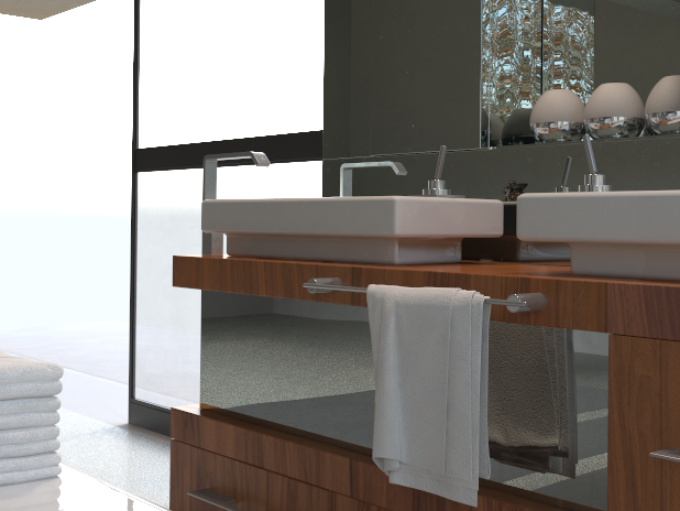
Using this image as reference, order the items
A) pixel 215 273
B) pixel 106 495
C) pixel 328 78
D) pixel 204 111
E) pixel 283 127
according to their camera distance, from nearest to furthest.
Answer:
pixel 106 495
pixel 215 273
pixel 328 78
pixel 283 127
pixel 204 111

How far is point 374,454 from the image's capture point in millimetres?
1816

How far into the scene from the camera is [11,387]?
3.55 ft

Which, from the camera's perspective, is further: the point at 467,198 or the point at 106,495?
the point at 467,198

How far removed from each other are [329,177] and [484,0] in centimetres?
72

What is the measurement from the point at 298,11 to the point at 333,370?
3658 millimetres

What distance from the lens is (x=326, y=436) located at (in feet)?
7.19

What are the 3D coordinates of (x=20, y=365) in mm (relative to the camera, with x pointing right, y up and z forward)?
(-355, -121, 1094)

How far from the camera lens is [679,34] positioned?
221cm

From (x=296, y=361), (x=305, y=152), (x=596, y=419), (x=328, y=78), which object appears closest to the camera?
(x=596, y=419)

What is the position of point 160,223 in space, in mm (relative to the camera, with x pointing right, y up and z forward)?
(-1145, 208, 6220)

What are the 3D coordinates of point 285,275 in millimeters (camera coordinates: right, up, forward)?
(-123, -46, 2217)

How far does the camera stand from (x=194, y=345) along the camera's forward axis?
1003cm

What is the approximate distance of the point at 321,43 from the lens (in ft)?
17.5

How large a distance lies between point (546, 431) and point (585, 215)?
1.27 feet

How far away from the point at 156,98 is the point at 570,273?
4872 millimetres

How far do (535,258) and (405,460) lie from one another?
2.23 feet

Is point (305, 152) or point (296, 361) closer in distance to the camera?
point (296, 361)

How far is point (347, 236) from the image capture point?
2156mm

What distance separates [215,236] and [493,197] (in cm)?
85

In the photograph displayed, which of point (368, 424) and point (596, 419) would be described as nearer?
point (596, 419)

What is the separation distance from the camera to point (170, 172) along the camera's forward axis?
6.16 metres

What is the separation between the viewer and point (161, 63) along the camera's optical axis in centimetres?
631
